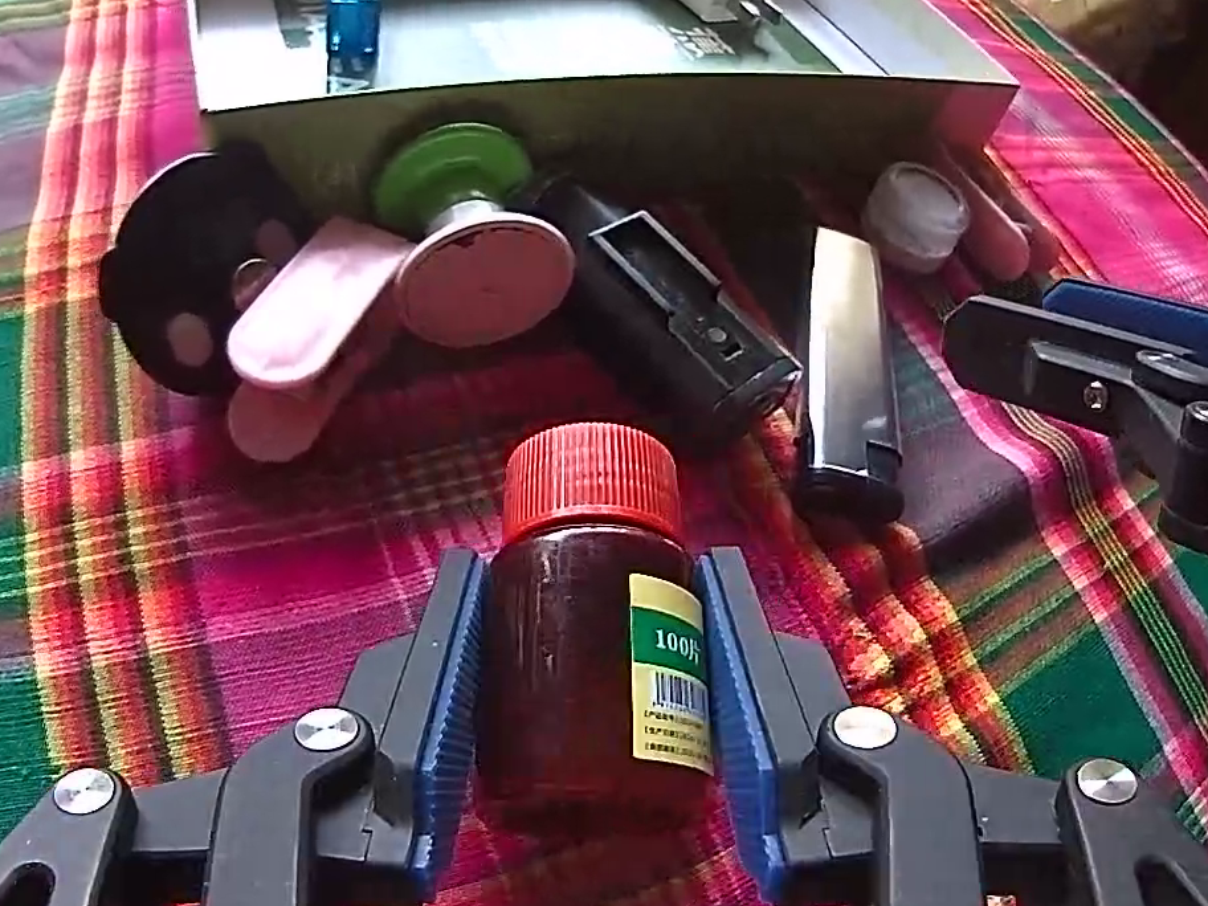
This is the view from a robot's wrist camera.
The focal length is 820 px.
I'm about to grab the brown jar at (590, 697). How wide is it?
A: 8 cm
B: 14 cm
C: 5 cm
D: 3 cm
D: 3 cm
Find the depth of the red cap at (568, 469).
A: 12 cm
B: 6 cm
A: 12 cm
